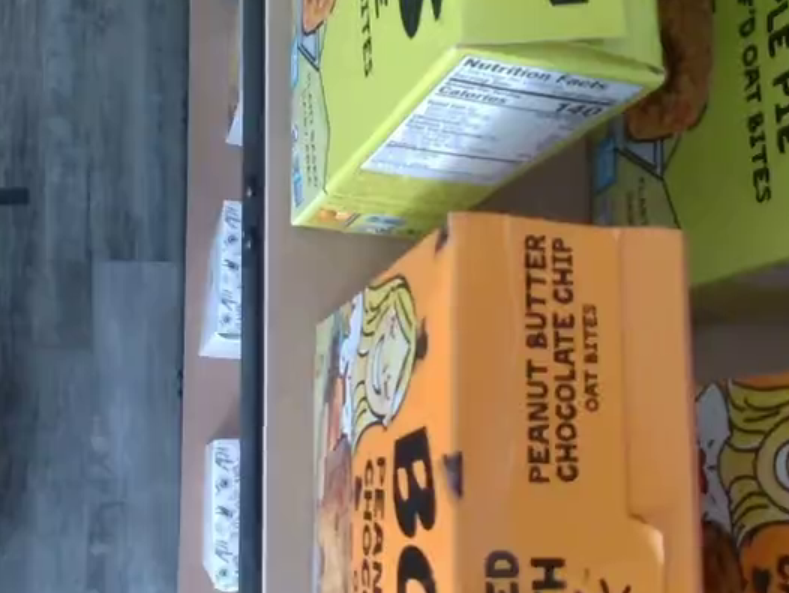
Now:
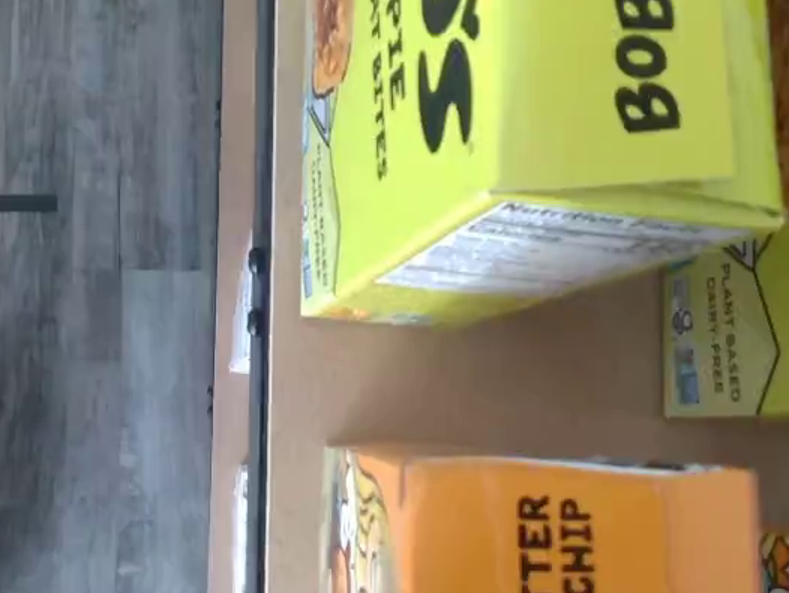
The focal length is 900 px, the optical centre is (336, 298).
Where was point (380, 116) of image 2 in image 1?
[366, 27]
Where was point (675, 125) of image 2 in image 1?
[585, 0]
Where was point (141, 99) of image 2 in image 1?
[110, 98]
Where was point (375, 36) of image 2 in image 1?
out of view
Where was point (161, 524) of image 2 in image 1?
[132, 505]
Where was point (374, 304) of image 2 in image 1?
[355, 201]
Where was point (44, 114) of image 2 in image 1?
[15, 112]
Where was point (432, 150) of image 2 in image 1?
[411, 36]
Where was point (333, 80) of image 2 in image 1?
[322, 15]
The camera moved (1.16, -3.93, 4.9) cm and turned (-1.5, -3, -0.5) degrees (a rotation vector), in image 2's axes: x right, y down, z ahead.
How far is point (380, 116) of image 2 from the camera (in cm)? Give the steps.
Match in image 1: (366, 27)
Lens distortion: small
Without the rotation = (366, 27) rotated by (1.5, 3, 0.5) degrees = (416, 1)
Shift in y = 1 - 116 = -115 px
Pixels from centre = 1 - 298 = -297 px
Depth = (focal length * move down - pixels from centre * move ahead) / shift = (900 * (-3.93) - (-297) * 4.9) / (-115) = (-3537 - (-1455.3)) / (-115) = -2081.7 / (-115) = 18.1 cm
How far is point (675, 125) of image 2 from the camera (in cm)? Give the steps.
Match in image 1: (585, 0)
Lens distortion: small
Without the rotation = (585, 0) rotated by (1.5, 3, 0.5) degrees = (642, -29)
Shift in y = -29 - 125 = -154 px
Pixels from centre = -29 - 298 = -327 px
Depth = (focal length * move down - pixels from centre * move ahead) / shift = (900 * (-3.93) - (-327) * 4.9) / (-154) = (-3537 - (-1602.3)) / (-154) = -1934.7 / (-154) = 12.6 cm
